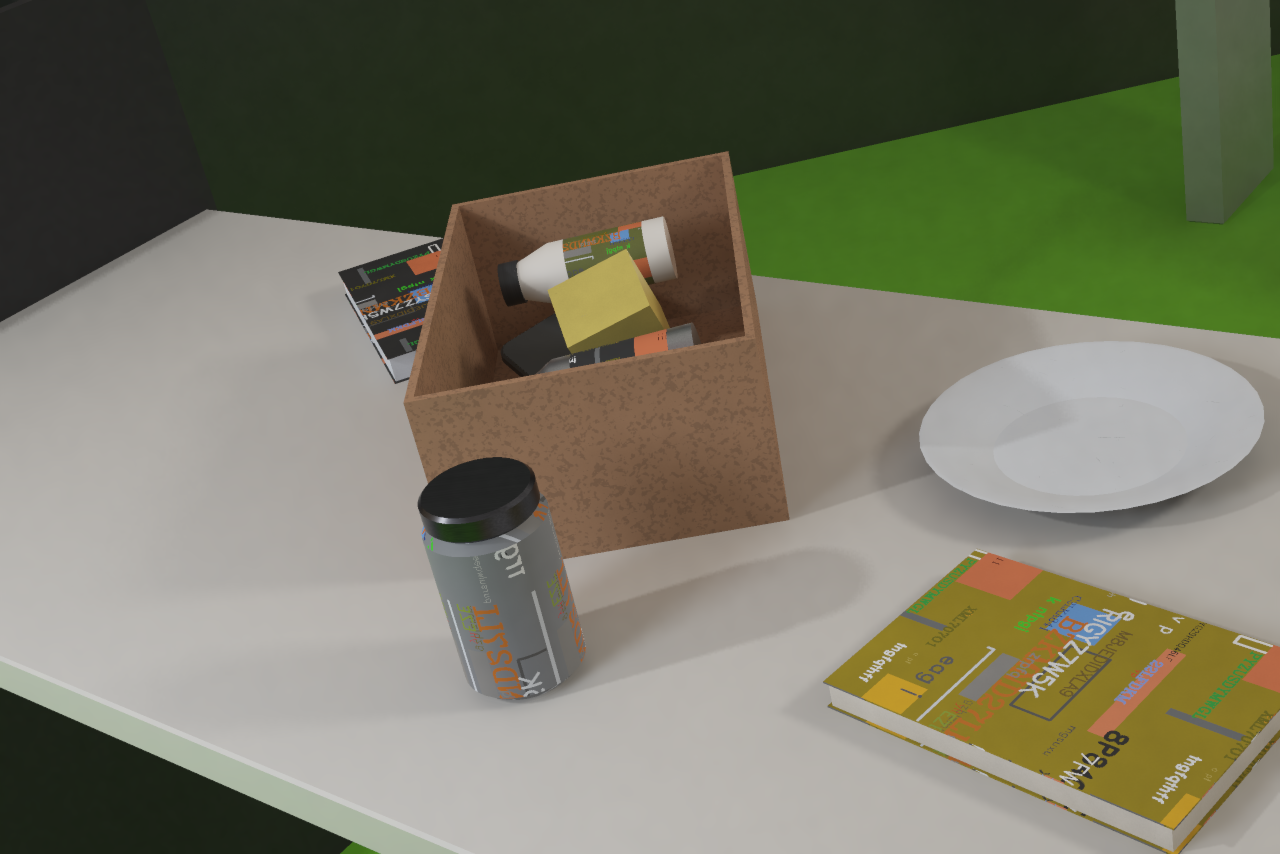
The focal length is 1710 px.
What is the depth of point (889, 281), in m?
3.018
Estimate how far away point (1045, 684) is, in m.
0.802
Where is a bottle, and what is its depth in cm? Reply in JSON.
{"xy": [585, 254], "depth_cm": 114.9}
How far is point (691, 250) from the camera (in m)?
1.235
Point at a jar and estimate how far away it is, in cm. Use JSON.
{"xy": [501, 578], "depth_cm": 85.7}
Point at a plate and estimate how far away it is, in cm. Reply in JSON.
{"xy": [1091, 427], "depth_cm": 101.3}
